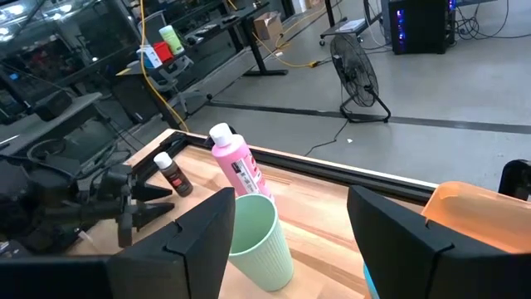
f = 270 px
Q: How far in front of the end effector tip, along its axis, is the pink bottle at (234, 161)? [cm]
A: ~24.9cm
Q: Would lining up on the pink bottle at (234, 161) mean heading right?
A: no
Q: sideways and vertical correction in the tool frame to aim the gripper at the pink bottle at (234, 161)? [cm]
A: left by 6.2cm and down by 9.2cm
